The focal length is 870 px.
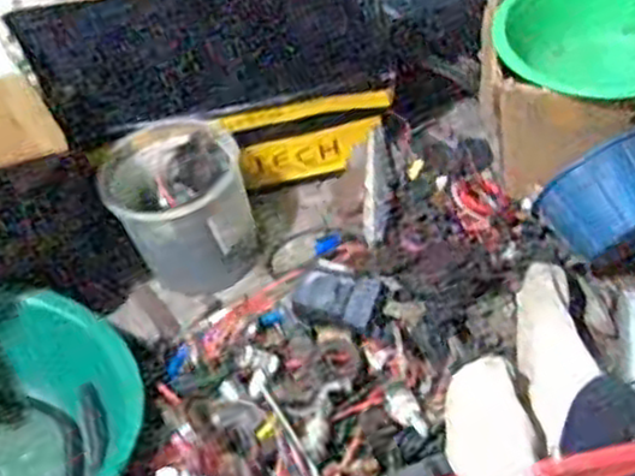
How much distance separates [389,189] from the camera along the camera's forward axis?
116.0 centimetres

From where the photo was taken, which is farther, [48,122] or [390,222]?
[390,222]

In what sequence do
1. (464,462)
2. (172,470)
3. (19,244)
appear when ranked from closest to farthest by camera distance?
(464,462)
(172,470)
(19,244)

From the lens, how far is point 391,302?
40.60 inches

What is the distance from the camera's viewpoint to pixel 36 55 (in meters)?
1.105

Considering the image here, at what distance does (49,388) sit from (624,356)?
0.662m

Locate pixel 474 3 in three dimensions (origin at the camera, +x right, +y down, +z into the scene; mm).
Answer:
(224, -331, 1203)

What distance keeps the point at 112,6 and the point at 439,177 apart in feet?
1.527

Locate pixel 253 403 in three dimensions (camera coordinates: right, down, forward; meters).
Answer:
(-0.066, 0.183, 0.976)

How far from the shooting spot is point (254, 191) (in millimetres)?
1237

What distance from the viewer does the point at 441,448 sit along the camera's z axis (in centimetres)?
87.4

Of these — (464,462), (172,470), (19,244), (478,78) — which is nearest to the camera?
(464,462)

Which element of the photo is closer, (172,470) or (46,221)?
(172,470)

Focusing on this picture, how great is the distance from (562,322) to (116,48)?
645 millimetres

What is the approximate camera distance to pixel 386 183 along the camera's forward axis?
116.2cm

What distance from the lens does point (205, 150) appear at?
44.00 inches

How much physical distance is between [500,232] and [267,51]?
38.4 centimetres

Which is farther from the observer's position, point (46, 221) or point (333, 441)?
point (46, 221)

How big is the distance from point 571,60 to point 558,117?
73 millimetres

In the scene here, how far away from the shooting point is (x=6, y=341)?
1061 millimetres

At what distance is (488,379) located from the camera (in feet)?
2.772

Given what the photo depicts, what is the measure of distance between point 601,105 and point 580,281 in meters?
0.224

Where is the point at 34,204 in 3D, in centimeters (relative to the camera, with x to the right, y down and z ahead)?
(-32.5, -3.8, 108.6)
